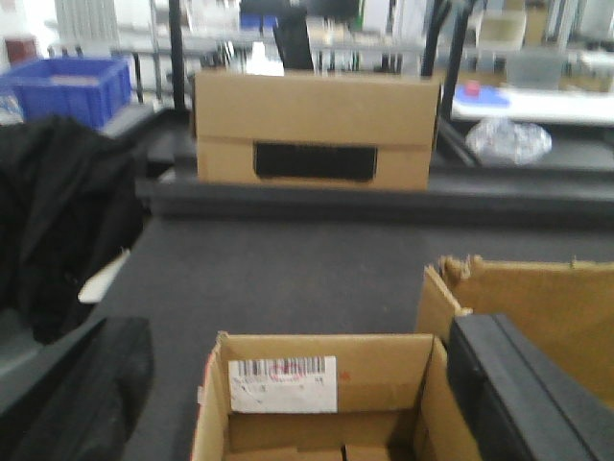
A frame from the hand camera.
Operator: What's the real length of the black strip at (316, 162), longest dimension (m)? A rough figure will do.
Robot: 0.24 m
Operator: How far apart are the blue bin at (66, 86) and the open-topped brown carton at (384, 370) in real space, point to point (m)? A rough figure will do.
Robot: 1.28 m
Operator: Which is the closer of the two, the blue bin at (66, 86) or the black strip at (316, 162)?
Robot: The black strip
